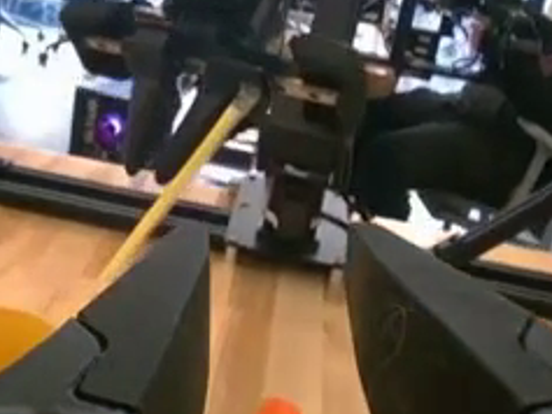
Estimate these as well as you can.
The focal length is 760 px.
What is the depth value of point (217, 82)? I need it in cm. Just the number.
41.9
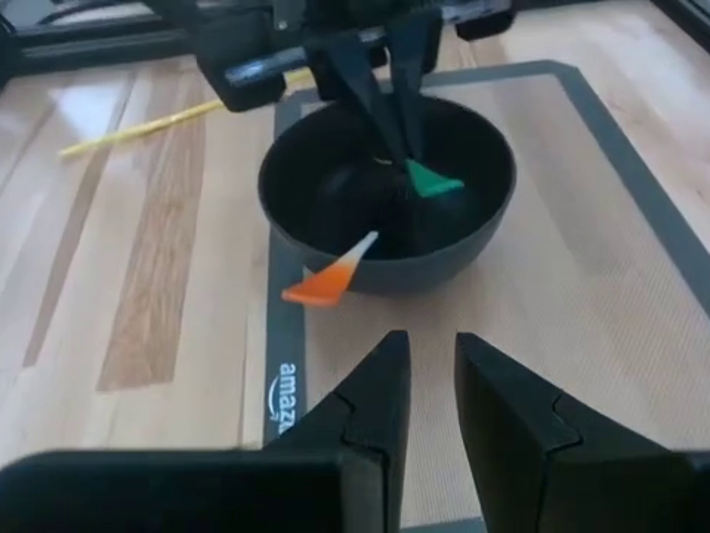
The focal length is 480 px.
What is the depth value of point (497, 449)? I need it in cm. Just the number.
7.5
